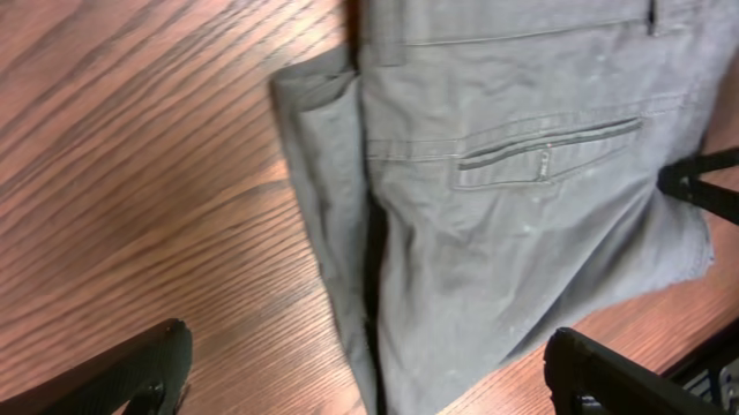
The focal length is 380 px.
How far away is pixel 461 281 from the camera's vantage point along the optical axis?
0.248 m

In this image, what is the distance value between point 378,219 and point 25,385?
0.703 feet

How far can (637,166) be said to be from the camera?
0.897 feet

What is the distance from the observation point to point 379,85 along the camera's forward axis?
20.0 cm

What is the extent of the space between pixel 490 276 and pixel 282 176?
15.3 cm

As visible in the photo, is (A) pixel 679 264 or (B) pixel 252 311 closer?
(B) pixel 252 311

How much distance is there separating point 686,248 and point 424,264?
8.98 inches

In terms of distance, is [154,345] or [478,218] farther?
[478,218]

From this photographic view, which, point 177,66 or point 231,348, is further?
point 231,348

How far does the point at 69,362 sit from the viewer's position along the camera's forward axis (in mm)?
206

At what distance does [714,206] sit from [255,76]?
305mm

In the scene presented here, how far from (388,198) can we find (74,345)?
7.57 inches

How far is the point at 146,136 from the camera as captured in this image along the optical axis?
18.5 cm

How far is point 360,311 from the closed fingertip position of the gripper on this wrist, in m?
0.156

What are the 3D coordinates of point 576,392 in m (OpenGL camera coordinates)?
(0.046, -0.041, -0.083)

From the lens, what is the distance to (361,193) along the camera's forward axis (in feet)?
0.729

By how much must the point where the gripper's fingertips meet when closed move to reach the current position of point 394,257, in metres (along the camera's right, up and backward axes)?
(0.015, 0.004, -0.133)

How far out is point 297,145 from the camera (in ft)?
0.679

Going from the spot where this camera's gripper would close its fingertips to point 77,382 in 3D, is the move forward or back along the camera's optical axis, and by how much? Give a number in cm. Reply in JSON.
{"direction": "back", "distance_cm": 3.4}

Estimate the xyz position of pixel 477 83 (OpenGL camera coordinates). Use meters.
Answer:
(0.061, 0.072, -0.215)

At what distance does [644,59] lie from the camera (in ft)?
0.814

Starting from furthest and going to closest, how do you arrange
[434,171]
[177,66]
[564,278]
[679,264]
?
1. [679,264]
2. [564,278]
3. [434,171]
4. [177,66]

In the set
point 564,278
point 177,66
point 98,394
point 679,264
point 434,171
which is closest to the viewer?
point 98,394

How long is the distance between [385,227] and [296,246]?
0.180 ft

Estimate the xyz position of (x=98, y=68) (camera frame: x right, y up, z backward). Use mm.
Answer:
(-126, 65, -172)

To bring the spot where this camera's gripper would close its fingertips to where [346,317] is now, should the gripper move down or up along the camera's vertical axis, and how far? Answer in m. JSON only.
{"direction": "down", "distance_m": 0.038}

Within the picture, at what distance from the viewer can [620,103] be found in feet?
0.828
